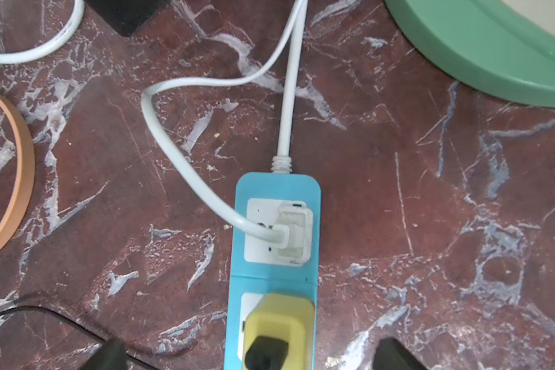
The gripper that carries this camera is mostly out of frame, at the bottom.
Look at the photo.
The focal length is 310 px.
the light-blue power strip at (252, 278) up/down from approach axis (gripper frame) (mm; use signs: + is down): 38
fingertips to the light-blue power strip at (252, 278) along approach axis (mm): 71
